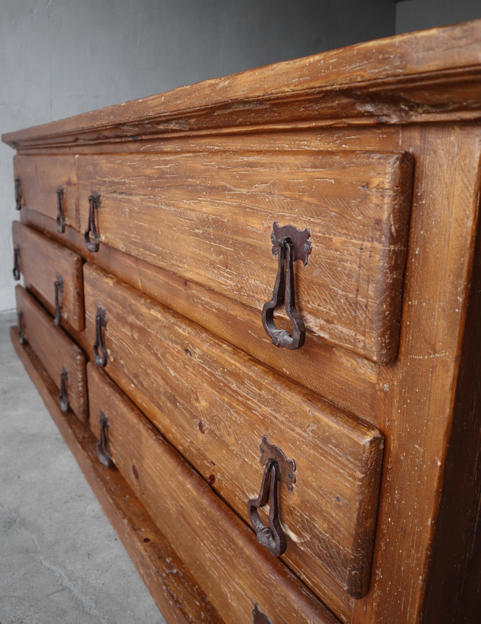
### between the wooden drawer near [238, 423] and the bottom drawer near [53, 352] which is further from camera
The bottom drawer.

### Along whichever side is longest, how long is the rusty iron hardware near [285, 284] (cm)?
Around 14.8 centimetres.

